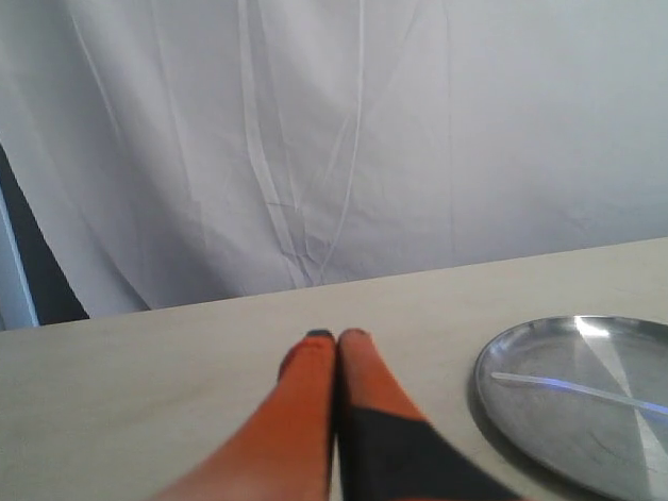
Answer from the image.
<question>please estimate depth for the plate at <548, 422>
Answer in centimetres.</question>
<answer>around 41.9 centimetres</answer>
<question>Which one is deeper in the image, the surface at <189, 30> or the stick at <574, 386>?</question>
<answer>the surface at <189, 30></answer>
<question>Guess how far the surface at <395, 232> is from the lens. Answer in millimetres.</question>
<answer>around 805 millimetres</answer>
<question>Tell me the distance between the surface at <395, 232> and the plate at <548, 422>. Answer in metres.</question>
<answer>around 0.425 metres</answer>
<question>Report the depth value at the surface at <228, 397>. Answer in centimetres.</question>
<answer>around 48.2 centimetres</answer>
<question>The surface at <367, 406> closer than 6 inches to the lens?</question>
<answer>yes</answer>
